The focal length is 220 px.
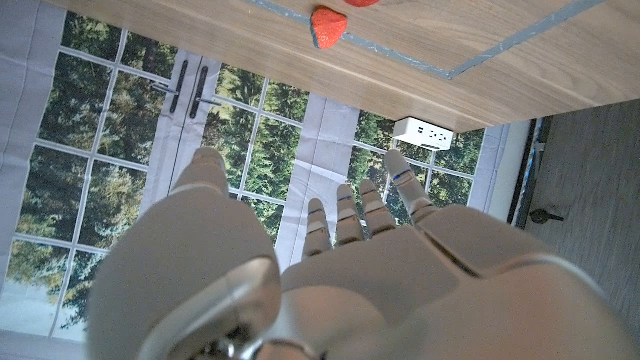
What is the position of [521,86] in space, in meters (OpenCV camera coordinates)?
(0.325, -0.144, 0.351)

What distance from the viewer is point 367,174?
640 millimetres

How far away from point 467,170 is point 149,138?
0.874 m

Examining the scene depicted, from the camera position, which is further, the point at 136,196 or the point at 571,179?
the point at 571,179

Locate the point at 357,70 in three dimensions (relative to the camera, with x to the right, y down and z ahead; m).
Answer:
(0.081, -0.205, 0.429)

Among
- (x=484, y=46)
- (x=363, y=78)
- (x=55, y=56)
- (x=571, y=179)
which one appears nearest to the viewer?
(x=484, y=46)

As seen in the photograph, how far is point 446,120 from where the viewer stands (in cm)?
55.4

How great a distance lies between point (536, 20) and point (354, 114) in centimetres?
41.7

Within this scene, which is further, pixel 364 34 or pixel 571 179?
pixel 571 179

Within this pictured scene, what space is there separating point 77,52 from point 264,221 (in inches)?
21.63

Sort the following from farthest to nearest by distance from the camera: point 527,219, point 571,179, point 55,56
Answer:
point 527,219 > point 571,179 > point 55,56

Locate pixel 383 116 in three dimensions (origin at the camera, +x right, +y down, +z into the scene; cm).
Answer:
(19.5, -18.3, 63.6)

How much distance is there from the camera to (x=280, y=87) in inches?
23.14

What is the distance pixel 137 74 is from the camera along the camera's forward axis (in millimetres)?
524

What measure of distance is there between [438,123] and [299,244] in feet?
1.547

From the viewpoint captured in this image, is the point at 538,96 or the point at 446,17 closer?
the point at 446,17

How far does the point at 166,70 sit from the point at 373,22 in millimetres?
497

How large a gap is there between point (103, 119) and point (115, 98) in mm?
52

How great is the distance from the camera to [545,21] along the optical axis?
0.777 feet

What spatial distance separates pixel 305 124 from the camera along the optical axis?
23.72 inches

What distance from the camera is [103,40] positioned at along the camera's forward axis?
0.512 metres

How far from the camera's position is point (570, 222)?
4.080ft

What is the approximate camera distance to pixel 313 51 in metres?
0.405
